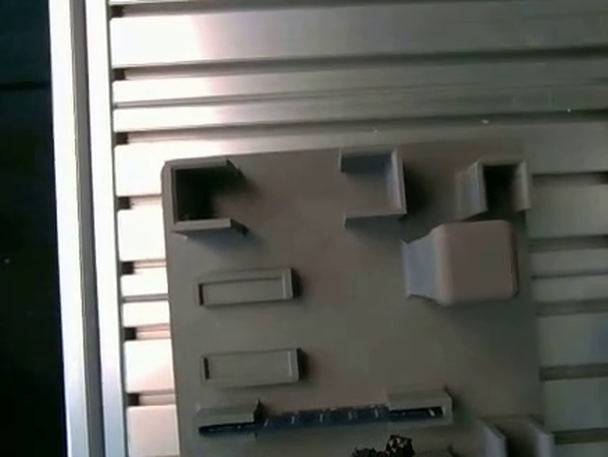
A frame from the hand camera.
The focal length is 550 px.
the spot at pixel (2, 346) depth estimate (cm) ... 115.5
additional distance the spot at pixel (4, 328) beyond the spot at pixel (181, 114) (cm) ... 81.2
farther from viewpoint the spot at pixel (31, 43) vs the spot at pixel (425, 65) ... spot at pixel (31, 43)
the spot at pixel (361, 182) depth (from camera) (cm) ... 32.8
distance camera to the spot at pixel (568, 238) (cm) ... 32.8
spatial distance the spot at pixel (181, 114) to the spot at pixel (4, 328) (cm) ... 101.2
